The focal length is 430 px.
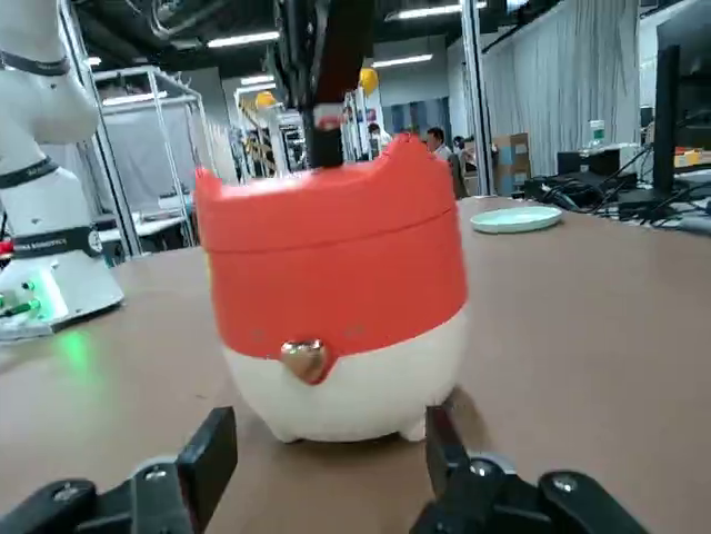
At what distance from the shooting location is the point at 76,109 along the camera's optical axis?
2.246 ft

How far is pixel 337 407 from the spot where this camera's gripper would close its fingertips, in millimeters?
94

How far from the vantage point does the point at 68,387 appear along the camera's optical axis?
45.8 cm

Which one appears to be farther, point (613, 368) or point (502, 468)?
point (613, 368)

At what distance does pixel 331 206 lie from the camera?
0.218 m

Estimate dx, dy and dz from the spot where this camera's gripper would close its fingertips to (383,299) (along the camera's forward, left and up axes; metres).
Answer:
(0.077, -0.023, 0.038)

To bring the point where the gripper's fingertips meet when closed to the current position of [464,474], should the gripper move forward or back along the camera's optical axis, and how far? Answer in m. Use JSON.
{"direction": "back", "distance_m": 0.055}

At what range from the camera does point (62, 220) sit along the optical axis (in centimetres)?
66.8

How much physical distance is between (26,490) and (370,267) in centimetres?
29.5

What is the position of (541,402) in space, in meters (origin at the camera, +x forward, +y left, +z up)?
(0.309, -0.133, -0.096)

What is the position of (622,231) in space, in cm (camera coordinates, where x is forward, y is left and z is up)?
(73.7, -45.9, 6.4)

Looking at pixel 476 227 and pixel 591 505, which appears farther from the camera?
pixel 476 227

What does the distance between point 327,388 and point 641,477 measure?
177 millimetres

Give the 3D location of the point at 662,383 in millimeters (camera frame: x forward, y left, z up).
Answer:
(309, -222, -83)

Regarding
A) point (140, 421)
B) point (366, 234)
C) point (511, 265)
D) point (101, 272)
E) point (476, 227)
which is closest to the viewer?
point (366, 234)

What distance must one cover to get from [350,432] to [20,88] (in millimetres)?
703

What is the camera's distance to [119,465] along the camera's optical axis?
12.28 inches

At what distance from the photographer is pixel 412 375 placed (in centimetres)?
24.8

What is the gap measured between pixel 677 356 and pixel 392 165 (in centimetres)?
29.0

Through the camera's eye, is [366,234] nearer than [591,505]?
No

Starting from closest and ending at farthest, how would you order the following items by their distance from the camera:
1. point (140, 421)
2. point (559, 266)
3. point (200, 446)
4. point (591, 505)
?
point (591, 505)
point (200, 446)
point (140, 421)
point (559, 266)

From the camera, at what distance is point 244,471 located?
28.4 cm

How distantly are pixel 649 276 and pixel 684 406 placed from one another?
28.3cm

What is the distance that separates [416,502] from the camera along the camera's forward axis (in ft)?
0.783

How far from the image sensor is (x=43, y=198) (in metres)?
0.649

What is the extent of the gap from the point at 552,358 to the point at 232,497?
27.1cm

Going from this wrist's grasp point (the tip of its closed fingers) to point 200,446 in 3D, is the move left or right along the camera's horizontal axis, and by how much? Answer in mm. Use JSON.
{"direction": "left", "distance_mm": 34}
